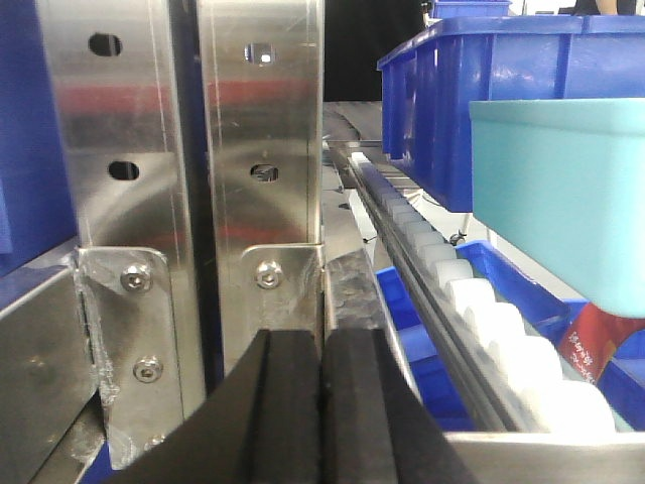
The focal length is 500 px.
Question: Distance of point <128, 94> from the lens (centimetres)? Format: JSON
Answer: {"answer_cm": 20.7}

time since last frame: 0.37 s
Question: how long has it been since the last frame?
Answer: it's been 0.37 s since the last frame.

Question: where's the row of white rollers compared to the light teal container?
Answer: the white rollers are just to the left of the light teal container.

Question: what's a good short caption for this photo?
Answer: gripper view of metal frames and plastic containers

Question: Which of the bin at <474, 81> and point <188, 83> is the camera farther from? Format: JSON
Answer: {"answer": "bin at <474, 81>"}

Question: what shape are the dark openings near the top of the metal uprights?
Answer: rounded ovals

